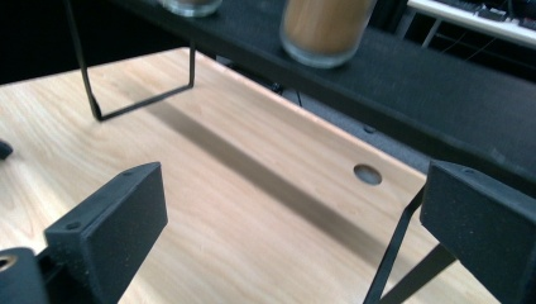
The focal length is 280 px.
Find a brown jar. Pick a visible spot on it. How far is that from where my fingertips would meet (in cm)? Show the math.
Where the fingertips would meet: at (289, 167), depth ≈ 11.2 cm
Brown jar: at (325, 29), depth ≈ 17.2 cm
Ahead = object depth - fingertip depth = 17.2 - 11.2 = 6.0 cm
Right of the fingertips ≈ 2.7 cm
Down from the fingertips ≈ -8.3 cm
Distance = sqrt(ahead^2 + right^2 + down^2) = sqrt(6.0^2 + 2.7^2 + (-8.3)^2) = 10.6 cm
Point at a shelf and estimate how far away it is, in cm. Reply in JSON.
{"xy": [441, 95], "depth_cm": 18.9}
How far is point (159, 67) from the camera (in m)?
0.562
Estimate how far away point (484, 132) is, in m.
0.158
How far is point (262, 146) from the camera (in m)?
0.429
